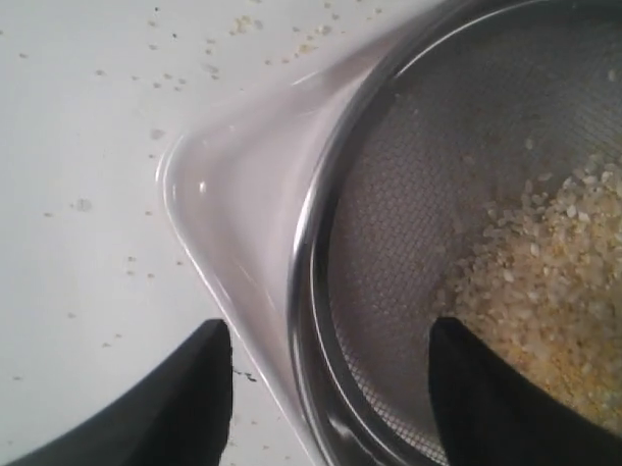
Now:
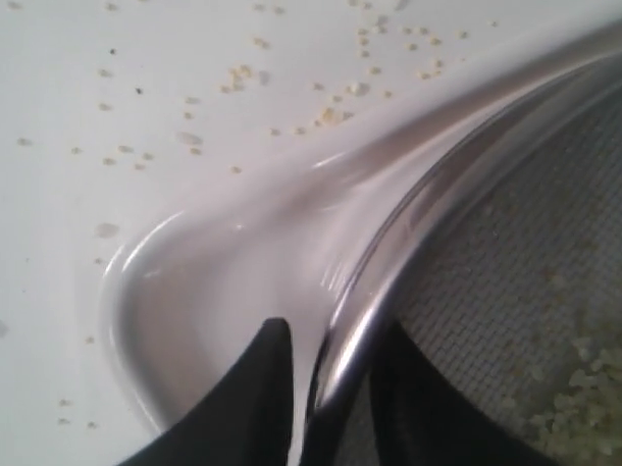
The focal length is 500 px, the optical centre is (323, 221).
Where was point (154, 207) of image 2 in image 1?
[188, 117]
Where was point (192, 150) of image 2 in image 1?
[212, 76]
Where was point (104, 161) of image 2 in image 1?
[154, 85]
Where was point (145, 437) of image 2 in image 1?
[188, 282]
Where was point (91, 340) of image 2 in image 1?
[149, 213]
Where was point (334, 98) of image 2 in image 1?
[308, 37]
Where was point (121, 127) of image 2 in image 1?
[164, 62]
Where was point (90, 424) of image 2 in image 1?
[149, 275]
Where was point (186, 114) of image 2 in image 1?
[206, 51]
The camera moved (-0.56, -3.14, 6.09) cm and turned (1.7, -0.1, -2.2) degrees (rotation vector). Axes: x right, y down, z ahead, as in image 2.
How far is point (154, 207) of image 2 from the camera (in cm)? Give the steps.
In image 1: (188, 117)
Lens distortion: small
Without the rotation = (188, 117) rotated by (-1.7, 0.1, 2.2) degrees = (194, 127)
Parallax in y = 127 - 207 = -80 px
Pixels from centre = 127 - 221 = -94 px
Depth = (focal length × move down - pixels from centre × move ahead) / parallax = (500 × (-3.14) - (-94) × 6.09) / (-80) = (-1570 - (-572.46)) / (-80) = -997.54 / (-80) = 12.5 cm
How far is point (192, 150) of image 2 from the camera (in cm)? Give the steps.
In image 1: (212, 76)
Lens distortion: small
Without the rotation = (212, 76) rotated by (-1.7, 0.1, 2.2) degrees = (219, 88)
Parallax in y = 88 - 150 = -62 px
Pixels from centre = 88 - 221 = -133 px
Depth = (focal length × move down - pixels from centre × move ahead) / parallax = (500 × (-3.14) - (-133) × 6.09) / (-62) = (-1570 - (-809.97)) / (-62) = -760.03 / (-62) = 12.3 cm
